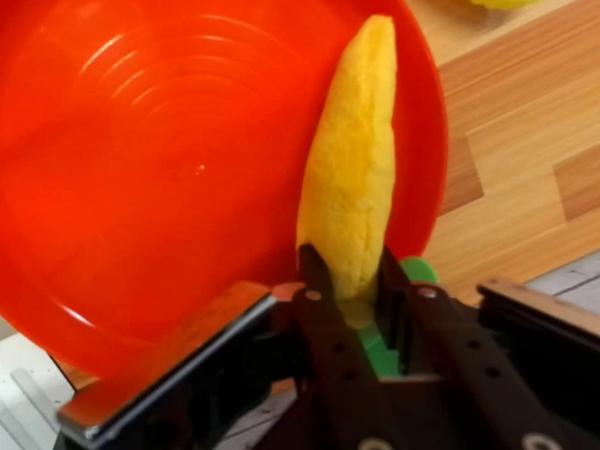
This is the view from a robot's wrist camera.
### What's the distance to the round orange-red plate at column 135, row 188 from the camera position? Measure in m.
About 0.186 m

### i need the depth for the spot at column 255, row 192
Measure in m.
About 0.193 m

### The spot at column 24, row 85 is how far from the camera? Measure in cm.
About 16.7 cm

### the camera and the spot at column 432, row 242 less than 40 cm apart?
Yes

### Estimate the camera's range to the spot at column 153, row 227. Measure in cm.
About 19.2 cm

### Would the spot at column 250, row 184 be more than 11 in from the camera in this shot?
No

